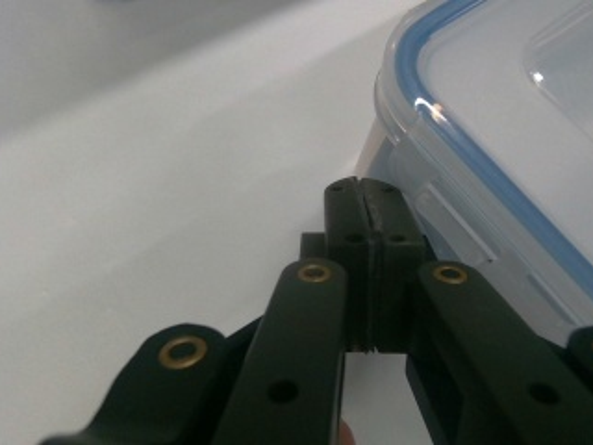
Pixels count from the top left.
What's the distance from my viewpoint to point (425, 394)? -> approximately 3.0 inches
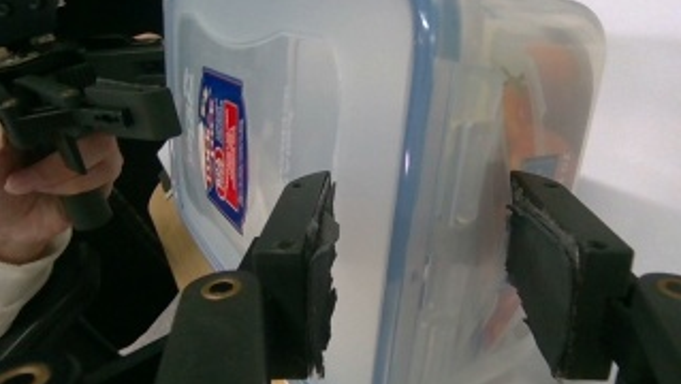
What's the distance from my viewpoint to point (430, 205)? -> approximately 3.3 inches
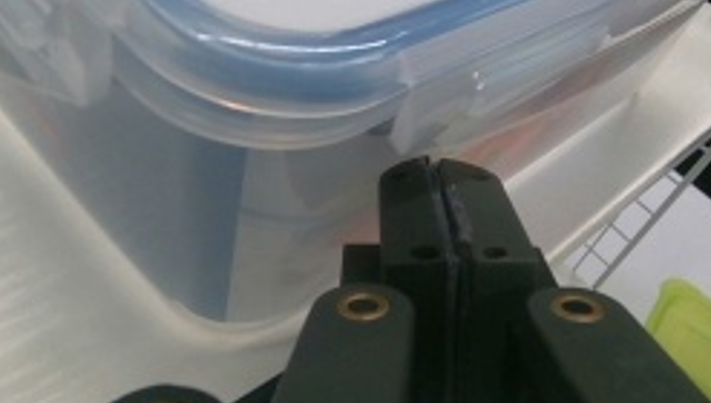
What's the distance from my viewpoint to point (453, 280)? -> approximately 3.2 inches
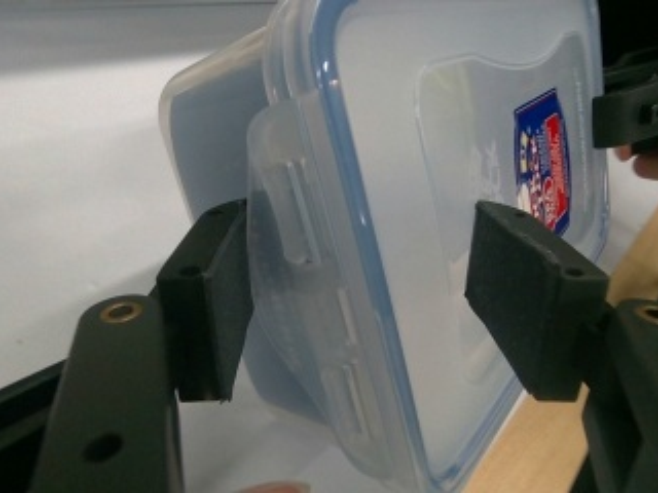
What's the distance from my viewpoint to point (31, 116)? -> approximately 7.1 inches
